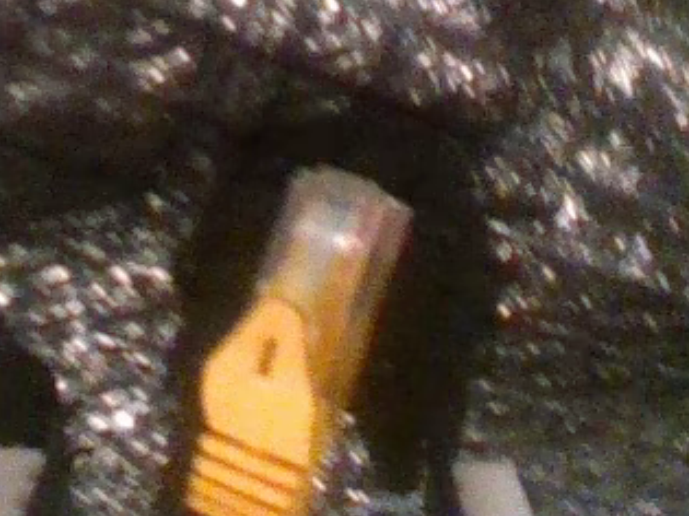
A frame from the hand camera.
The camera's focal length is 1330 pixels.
Question: Do you think the spot at x=337, y=339 or the spot at x=445, y=425 is closer to the camera?
[1] the spot at x=445, y=425
[2] the spot at x=337, y=339
Answer: 2

Question: What distance is the spot at x=90, y=64 from the camera at?
[1] 556 mm
[2] 269 mm
[3] 1147 mm
[4] 130 mm
Answer: 4

Question: Between the spot at x=445, y=425 and the spot at x=40, y=291, what's the distance?
[1] 49 mm
[2] 33 mm
Answer: 1

Question: What distance separates the spot at x=79, y=49 from the spot at x=90, y=64?
Answer: 2 mm

Question: How far into the scene is the spot at x=40, y=291, counting from the camera?
[1] 491 mm
[2] 138 mm
[3] 260 mm
[4] 73 mm
Answer: 2

Question: Give an estimate of the distance between the spot at x=337, y=339 and the spot at x=679, y=438.
[1] 7 mm
[2] 26 mm
[3] 52 mm
[4] 13 mm
Answer: 3

